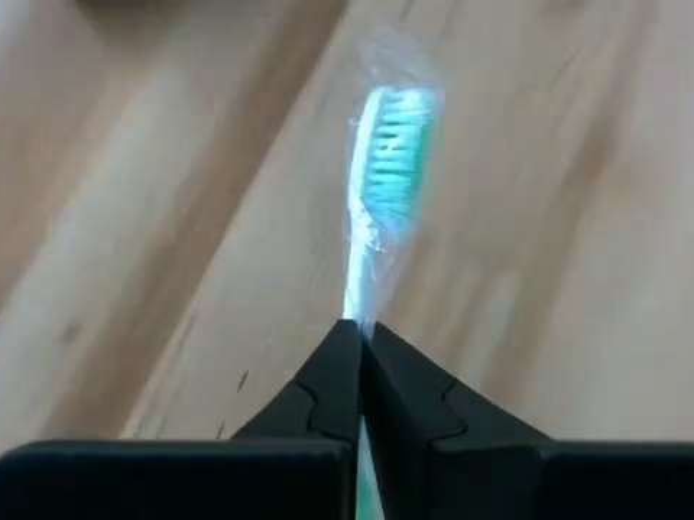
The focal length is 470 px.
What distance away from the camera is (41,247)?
123 millimetres

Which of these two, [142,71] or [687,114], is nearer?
[142,71]

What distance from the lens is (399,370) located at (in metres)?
0.08

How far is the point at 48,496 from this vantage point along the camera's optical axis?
0.03m

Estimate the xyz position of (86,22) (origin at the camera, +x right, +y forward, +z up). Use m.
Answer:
(-0.079, 0.135, 0.072)

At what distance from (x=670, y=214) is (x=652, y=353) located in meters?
0.05

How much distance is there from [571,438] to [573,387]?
0.02 meters

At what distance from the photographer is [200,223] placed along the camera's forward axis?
13.4cm

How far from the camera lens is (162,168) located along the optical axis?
0.438 feet

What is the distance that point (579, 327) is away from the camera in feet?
0.50

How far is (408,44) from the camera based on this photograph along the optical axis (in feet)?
0.51

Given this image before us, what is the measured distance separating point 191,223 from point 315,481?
0.11 m

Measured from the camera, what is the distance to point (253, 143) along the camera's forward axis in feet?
0.46

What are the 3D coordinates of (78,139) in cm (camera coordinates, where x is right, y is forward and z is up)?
(-7.8, 13.0, 3.5)

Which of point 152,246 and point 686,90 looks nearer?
point 152,246

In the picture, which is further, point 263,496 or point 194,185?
point 194,185

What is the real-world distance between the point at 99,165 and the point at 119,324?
46 millimetres
